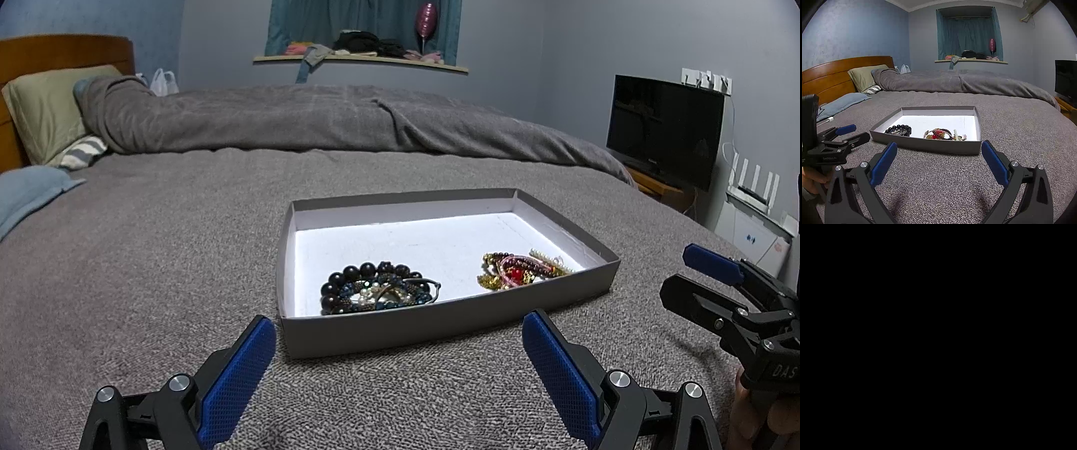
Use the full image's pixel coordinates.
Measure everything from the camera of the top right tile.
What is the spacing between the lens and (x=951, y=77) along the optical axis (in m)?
0.80

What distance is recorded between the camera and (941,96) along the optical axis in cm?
66.7

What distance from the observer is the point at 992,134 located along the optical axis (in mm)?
246

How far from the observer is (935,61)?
86.57 inches

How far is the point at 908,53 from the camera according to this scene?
2.21 meters

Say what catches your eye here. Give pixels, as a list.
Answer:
- wooden headboard (831, 76)

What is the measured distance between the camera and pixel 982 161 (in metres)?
0.17

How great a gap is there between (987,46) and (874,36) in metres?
2.56

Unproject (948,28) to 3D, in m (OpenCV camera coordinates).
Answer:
(0.270, -2.243, 2.168)

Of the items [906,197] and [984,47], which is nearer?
[906,197]

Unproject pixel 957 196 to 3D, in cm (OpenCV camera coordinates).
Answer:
(2.7, 11.7, 11.4)

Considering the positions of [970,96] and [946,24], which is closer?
[970,96]

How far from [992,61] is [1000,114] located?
2.03 meters

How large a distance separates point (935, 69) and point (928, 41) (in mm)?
705

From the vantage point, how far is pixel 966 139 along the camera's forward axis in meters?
0.24

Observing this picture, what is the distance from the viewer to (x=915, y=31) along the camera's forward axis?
201.3cm

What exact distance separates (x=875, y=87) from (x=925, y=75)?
0.60 meters

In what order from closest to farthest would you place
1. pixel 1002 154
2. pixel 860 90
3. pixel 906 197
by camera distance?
pixel 1002 154
pixel 906 197
pixel 860 90
